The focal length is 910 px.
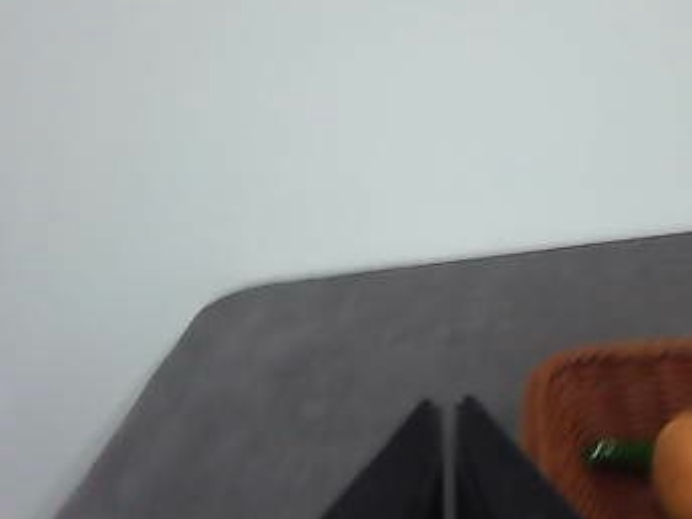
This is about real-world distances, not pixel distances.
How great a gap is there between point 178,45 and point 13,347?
1.028ft

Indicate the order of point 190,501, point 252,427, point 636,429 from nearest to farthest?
point 636,429, point 190,501, point 252,427

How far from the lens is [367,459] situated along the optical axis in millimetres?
545

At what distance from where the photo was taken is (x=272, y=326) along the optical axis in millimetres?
744

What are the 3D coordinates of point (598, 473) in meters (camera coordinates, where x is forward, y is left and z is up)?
(0.449, -0.125, -0.106)

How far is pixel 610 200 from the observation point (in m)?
0.742

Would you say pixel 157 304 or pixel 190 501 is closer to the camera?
pixel 190 501

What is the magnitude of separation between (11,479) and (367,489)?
0.876m

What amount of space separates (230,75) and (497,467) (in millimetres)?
665

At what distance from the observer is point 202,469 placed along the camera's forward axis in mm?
572

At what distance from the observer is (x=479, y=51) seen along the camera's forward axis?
0.704 m

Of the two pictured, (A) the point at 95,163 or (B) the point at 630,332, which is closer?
(B) the point at 630,332

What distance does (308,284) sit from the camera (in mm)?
807

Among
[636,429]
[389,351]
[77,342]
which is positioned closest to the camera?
[636,429]

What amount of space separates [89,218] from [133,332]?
0.110 meters

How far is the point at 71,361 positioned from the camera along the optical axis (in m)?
0.849

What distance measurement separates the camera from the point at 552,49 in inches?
27.42

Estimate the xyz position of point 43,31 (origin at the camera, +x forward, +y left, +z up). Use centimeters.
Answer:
(73.6, 23.4, 17.9)

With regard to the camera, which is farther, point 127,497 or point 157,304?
point 157,304

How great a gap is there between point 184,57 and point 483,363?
1.112 feet

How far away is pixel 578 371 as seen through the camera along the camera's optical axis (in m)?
0.475

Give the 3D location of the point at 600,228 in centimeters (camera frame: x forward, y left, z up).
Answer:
(75.3, -21.4, 2.6)

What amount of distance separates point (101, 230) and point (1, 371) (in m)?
0.168
